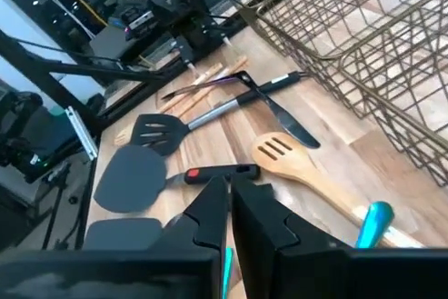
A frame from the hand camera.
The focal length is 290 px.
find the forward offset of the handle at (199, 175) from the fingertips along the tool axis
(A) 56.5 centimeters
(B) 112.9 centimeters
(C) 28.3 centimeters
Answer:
C
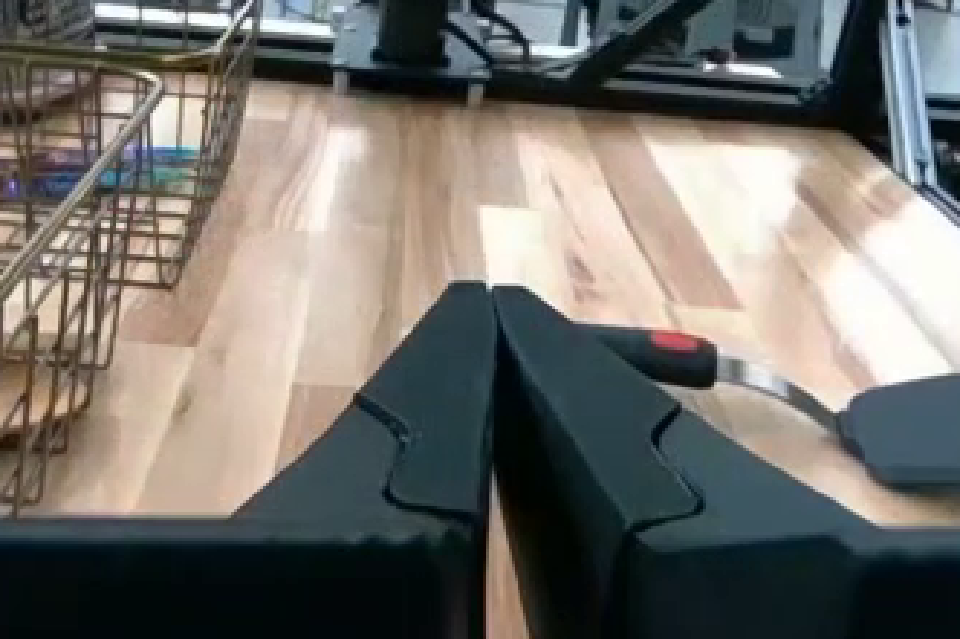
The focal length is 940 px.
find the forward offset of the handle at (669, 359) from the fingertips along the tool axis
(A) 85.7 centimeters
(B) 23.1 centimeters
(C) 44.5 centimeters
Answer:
B
